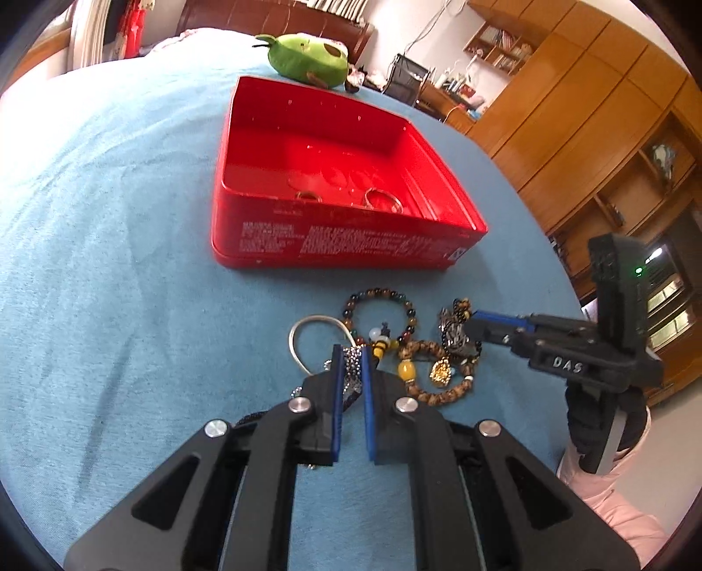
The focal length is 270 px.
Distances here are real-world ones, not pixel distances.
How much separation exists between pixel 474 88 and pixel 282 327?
352.5cm

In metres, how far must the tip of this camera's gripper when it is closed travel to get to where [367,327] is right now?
0.081

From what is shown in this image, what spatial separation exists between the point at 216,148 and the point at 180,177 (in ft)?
0.204

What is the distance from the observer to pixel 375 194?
309 millimetres

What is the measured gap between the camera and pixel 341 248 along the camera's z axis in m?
0.202

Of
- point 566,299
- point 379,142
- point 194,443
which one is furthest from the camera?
point 566,299

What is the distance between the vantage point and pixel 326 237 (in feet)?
0.607

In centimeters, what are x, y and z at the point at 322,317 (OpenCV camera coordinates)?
(-2.2, 2.0, 19.4)

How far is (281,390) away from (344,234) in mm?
113

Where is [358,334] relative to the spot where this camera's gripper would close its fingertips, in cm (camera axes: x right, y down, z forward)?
(0.4, 0.0, 7.3)

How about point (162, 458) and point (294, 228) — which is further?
point (294, 228)

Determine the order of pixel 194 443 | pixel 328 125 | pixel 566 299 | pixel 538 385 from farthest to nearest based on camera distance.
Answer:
pixel 566 299
pixel 328 125
pixel 538 385
pixel 194 443

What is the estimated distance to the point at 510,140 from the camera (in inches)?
61.55

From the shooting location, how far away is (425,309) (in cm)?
25.0

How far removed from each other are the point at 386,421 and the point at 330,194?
246 millimetres

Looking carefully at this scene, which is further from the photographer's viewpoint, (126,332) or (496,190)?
(496,190)

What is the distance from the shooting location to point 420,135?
327mm

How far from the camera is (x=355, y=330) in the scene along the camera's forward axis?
7.87 inches

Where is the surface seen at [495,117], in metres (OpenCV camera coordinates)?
(1.147, -1.388, 1.632)

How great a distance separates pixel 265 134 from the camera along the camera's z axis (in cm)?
28.4

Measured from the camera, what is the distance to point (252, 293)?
0.180 m

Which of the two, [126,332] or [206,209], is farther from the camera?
[206,209]

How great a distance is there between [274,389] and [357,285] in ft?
0.364

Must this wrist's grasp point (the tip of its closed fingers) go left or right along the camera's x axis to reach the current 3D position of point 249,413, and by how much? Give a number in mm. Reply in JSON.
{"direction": "left", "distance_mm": 61}

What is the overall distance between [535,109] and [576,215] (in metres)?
0.848

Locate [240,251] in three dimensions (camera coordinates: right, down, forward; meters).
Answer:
(-0.076, -0.025, 0.170)

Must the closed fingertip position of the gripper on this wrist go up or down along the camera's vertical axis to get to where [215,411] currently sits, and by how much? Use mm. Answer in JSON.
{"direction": "down", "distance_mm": 36}
